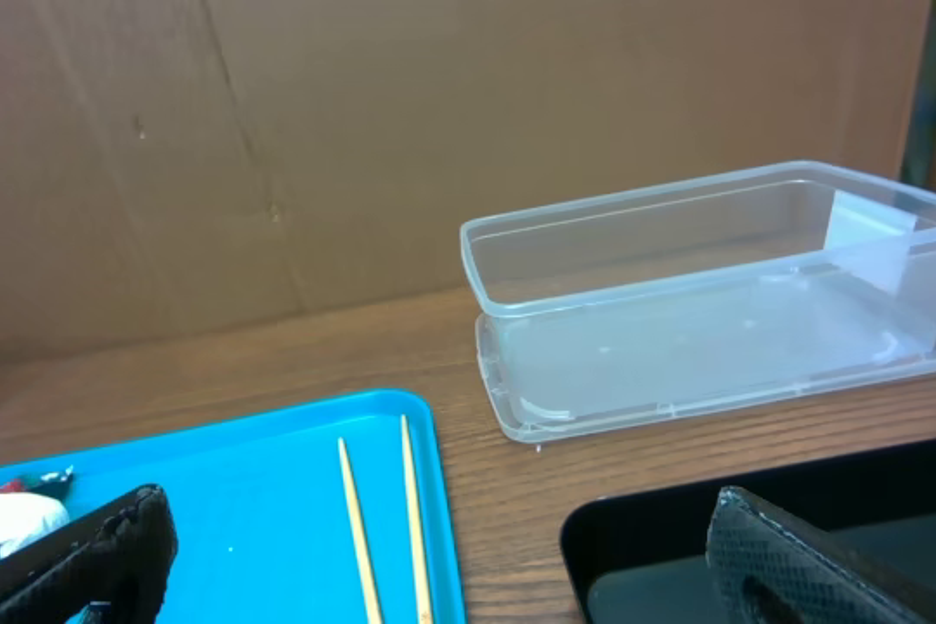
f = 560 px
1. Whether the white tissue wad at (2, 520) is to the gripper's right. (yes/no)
no
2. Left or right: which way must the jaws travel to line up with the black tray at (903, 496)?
right
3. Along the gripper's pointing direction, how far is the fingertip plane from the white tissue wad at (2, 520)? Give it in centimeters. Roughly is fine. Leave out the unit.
19
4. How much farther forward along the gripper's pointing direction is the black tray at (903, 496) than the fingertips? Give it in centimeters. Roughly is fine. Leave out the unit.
14
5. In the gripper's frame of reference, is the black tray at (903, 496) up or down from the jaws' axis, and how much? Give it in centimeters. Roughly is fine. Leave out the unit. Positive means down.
13
